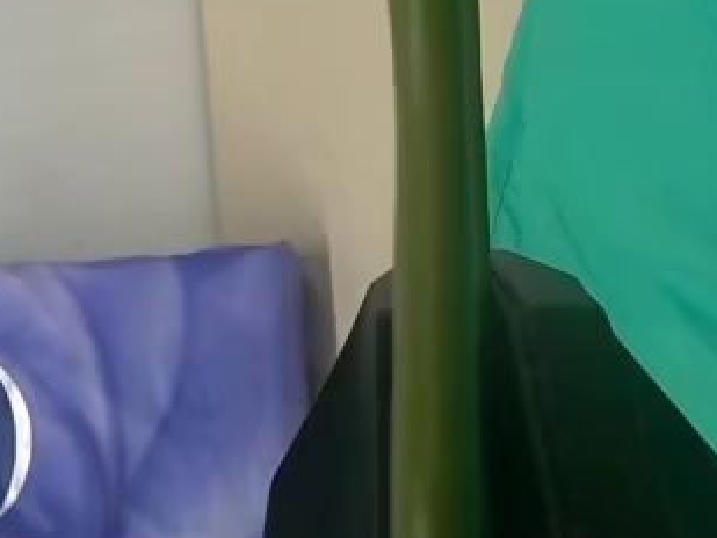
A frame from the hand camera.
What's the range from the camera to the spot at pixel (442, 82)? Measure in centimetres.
Roughly 6.5 cm.
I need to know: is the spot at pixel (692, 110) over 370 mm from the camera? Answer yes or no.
no
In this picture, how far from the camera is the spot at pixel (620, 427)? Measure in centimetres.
6.7 cm.
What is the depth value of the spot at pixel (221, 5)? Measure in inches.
It's 24.1 in away.
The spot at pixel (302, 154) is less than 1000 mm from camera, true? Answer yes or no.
yes
